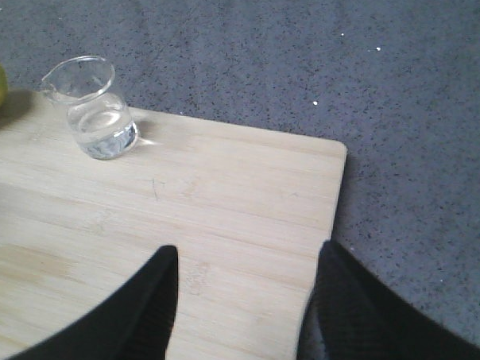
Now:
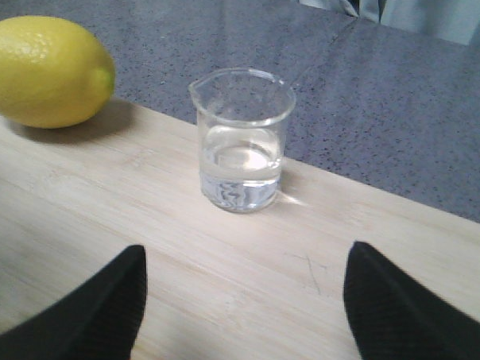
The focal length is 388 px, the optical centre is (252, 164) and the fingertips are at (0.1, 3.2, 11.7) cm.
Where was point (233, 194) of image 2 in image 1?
[98, 148]
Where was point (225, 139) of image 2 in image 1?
[85, 111]
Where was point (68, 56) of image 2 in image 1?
out of view
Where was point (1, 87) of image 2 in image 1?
out of view
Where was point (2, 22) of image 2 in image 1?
out of view
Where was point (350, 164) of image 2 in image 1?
[207, 104]
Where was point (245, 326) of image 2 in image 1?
[106, 228]
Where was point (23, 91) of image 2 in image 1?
out of view
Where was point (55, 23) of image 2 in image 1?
out of view
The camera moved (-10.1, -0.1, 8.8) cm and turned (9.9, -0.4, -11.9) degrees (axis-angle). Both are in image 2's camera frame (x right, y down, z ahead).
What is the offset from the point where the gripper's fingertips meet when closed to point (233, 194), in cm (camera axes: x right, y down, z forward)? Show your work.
Match in image 1: (98, 148)
Lens distortion: small
Corrected for the turn = (98, 148) rotated by (-9.9, 0.4, 11.9) degrees = (101, 184)
Disparity in x = 101 - 233 = -132 px
Pixels from centre = 101 - 252 = -151 px
Depth = (focal length * move right - pixels from centre * move ahead) / disparity = (388 * (-10.1) - (-151) * 8.8) / (-132) = (-3918.8 - (-1328.8)) / (-132) = -2590 / (-132) = 19.6 cm
Right of the camera = (x - centre x) * depth / focal length = (233 - 252) * 19.6 / 388 = -1.0 cm
Down from the camera = (y - centre y) * depth / focal length = (194 - 164) * 19.6 / 388 = 1.5 cm
From the fingertips = (right, down, depth) - fingertips = (-1.0, 1.5, 19.6) - (0.1, 3.2, 11.7) = (-1.1, -1.7, 7.9) cm
If I closed now, would that point be between the fingertips? no
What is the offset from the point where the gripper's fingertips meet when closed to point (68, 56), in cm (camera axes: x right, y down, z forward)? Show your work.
Match in image 1: out of view, so can't triangulate
Estimated depth ≈ 21.2 cm
Right of the camera ≈ -9.9 cm
Down from the camera ≈ -5.9 cm
From the fingertips = (right, down, depth) - fingertips = (-9.9, -5.9, 21.2) - (0.1, 3.2, 11.7) = (-10.0, -9.1, 9.5) cm
If I closed now, would that point be between the fingertips? no
